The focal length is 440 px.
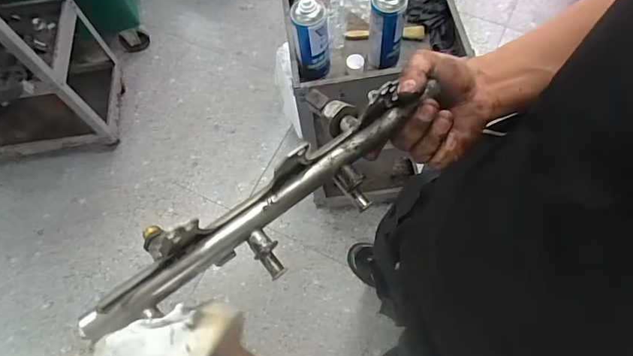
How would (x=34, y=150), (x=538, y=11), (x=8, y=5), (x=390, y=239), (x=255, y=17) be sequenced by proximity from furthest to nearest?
(x=255, y=17), (x=538, y=11), (x=34, y=150), (x=8, y=5), (x=390, y=239)

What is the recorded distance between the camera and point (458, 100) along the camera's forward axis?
1.305 feet

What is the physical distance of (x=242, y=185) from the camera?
157.4 cm

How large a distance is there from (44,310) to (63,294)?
67 mm

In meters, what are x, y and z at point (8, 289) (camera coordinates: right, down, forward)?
(-1.006, 0.365, 1.436)

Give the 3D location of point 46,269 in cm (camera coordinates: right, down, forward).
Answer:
(-91.0, 30.7, 147.8)

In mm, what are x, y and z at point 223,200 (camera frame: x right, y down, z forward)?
(-329, 81, 1552)

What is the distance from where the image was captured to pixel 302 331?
1396 millimetres

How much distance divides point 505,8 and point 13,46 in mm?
1681

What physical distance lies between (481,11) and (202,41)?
1156 millimetres

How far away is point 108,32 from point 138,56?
13.7cm

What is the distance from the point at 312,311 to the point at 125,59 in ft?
4.089

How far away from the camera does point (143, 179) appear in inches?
63.42

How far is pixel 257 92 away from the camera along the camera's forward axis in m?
1.791

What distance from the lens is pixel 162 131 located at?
1.728 meters

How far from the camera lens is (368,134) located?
1.163ft

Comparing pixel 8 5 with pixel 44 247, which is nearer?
pixel 8 5

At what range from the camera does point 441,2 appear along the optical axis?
0.900 metres

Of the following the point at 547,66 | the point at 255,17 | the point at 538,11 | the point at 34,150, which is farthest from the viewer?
the point at 255,17

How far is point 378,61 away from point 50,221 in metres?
1.354

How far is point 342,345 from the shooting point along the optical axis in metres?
1.366

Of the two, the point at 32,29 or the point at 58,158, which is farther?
the point at 58,158

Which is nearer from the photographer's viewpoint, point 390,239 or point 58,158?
point 390,239
